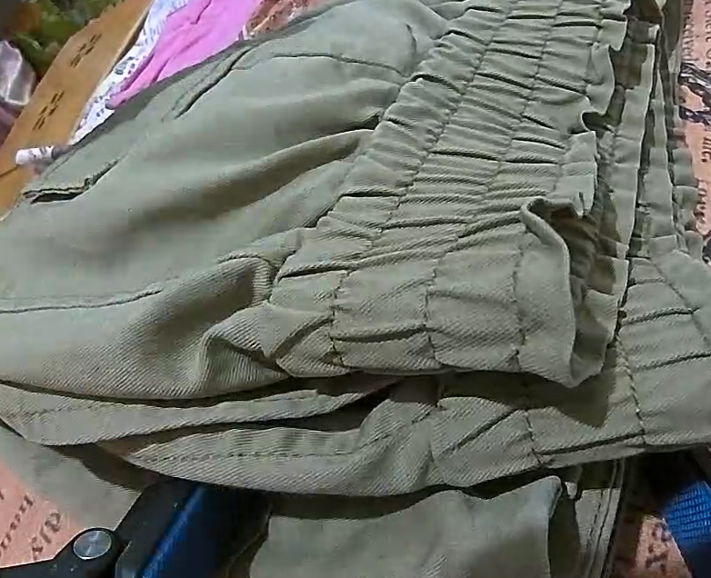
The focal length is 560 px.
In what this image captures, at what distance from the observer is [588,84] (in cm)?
12.3

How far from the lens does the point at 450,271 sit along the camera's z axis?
8.9cm

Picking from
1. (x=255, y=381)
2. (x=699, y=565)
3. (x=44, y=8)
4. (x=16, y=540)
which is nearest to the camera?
(x=699, y=565)

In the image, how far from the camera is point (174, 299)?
10.0 centimetres

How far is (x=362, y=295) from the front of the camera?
9.2cm

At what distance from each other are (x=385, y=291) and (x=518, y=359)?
0.024 m

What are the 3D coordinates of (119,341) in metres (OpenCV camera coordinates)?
(-0.045, 0.010, 0.100)

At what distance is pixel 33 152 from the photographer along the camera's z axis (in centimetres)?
46.6

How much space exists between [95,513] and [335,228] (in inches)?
3.42

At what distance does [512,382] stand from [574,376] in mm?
12

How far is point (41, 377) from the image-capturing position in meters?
0.107

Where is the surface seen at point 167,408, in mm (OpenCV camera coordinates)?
(-36, 22, 100)

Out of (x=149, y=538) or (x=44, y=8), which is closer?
(x=149, y=538)

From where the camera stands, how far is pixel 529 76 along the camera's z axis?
0.416 feet

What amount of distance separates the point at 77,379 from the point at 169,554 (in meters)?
0.044

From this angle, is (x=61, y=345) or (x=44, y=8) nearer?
(x=61, y=345)

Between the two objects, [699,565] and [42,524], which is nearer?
[699,565]

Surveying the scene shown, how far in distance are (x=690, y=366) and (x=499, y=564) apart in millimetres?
45

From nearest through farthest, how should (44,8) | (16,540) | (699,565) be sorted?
(699,565) → (16,540) → (44,8)

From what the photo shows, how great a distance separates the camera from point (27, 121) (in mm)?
823

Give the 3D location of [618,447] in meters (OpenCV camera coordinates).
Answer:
(0.041, 0.026, 0.080)

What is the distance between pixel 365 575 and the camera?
0.088m

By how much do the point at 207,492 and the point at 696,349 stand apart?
0.087m
